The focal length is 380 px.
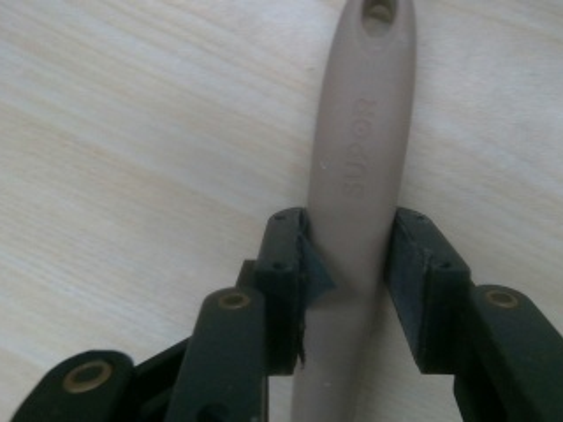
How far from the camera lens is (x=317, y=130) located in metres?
0.087

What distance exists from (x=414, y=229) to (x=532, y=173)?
0.150ft

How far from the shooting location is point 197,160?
0.124m

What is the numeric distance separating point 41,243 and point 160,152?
0.058 metres

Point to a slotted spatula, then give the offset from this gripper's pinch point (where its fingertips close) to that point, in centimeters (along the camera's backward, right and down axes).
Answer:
(359, 166), offset (2.8, 0.0, -1.6)

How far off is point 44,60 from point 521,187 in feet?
0.507

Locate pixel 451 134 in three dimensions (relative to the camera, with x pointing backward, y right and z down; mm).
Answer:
(-104, 48, -21)

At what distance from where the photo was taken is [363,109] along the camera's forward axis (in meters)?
0.081

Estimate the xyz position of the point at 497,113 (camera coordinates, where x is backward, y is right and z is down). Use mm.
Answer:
(-100, 59, -27)

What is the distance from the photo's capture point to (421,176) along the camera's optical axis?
0.352 feet

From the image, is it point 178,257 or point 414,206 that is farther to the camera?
point 178,257

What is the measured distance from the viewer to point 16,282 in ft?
0.485

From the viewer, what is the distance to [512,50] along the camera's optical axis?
0.097m

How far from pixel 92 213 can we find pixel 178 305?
0.043 meters

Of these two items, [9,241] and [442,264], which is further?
[9,241]

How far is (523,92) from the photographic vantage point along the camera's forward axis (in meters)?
0.098

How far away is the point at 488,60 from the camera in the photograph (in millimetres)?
99

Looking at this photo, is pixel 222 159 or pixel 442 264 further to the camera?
pixel 222 159
